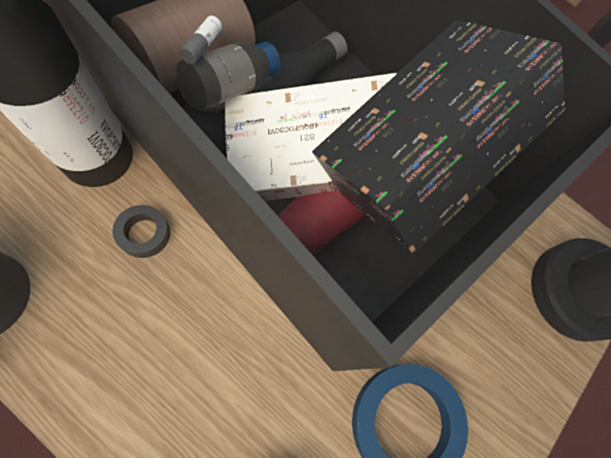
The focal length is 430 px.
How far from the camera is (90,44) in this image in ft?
1.111

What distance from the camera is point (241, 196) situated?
260 millimetres

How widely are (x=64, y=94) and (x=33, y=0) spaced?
0.221 feet

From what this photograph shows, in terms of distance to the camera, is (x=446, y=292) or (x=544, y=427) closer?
(x=446, y=292)

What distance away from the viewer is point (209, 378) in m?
0.431

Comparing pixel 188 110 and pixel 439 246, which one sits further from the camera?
pixel 439 246

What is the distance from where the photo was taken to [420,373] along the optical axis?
0.426 meters

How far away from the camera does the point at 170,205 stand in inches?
19.10

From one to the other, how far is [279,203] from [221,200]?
177 millimetres

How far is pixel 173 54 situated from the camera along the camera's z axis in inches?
15.48

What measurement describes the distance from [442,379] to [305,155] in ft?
0.854

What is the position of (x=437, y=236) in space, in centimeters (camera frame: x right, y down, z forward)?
(15.6, 0.9, 49.8)

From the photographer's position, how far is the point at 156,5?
15.53 inches

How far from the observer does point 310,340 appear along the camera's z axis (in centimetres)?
42.4

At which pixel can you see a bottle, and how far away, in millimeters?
(226, 73), 375 millimeters

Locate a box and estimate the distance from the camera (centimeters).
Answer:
(444, 128), 29.2 centimeters

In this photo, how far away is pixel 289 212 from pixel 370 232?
124mm

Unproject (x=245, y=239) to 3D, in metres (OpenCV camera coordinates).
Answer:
(-0.048, 0.008, 0.348)

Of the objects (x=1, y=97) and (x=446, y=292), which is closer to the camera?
(x=446, y=292)
